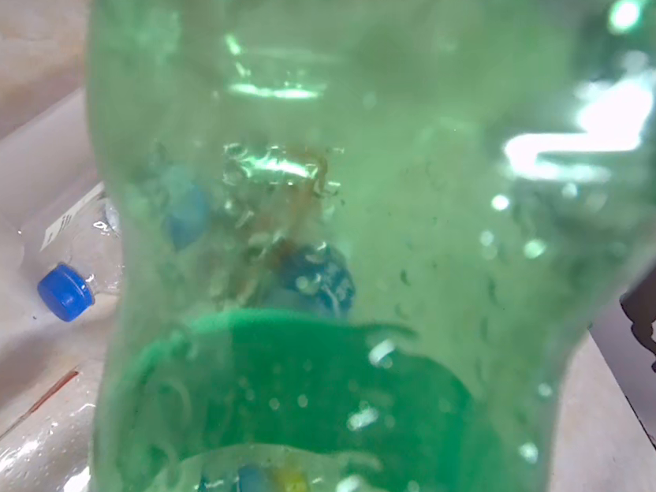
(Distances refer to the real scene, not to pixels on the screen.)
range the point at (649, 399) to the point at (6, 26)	82.3 centimeters
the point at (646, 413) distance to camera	74.7 centimeters
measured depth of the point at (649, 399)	73.8 centimeters
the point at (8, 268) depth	31.6 centimeters
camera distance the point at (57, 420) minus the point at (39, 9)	-9.6 centimeters
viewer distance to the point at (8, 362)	29.8 centimeters
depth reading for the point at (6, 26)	37.6 centimeters
